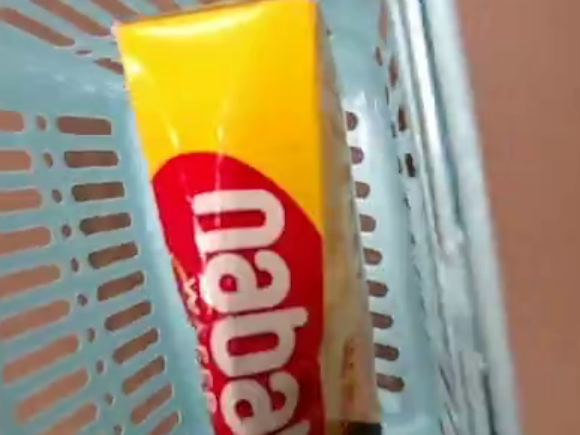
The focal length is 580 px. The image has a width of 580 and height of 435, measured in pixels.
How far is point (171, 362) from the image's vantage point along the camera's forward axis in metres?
0.397

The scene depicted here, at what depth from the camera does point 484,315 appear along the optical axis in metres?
0.191

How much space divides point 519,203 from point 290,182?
29.7 centimetres

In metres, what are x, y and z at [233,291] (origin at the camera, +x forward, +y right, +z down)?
(0.092, -0.009, 0.012)

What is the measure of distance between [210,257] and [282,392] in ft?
0.087

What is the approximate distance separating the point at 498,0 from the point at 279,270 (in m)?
0.312

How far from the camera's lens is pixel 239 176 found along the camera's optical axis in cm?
8.9

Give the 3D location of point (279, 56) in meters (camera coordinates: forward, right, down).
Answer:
(0.087, -0.001, -0.023)

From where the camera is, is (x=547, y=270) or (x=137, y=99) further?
(x=547, y=270)

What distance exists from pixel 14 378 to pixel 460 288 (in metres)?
0.206

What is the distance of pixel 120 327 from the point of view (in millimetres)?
352

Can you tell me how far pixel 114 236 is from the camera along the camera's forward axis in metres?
0.365

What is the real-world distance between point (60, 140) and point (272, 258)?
0.276 meters

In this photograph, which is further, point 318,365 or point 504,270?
point 504,270

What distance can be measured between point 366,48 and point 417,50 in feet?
0.515

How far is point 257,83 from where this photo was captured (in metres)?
0.087

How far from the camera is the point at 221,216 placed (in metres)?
0.090

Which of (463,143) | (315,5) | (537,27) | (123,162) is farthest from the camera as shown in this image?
(123,162)

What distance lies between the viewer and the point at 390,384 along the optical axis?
0.379 metres

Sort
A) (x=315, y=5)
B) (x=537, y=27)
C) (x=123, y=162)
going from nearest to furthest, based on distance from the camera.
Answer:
(x=315, y=5)
(x=537, y=27)
(x=123, y=162)

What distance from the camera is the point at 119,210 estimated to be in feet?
1.225

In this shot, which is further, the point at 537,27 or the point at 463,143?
the point at 537,27

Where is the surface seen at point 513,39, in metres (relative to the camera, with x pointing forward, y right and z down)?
(0.344, 0.133, -0.106)
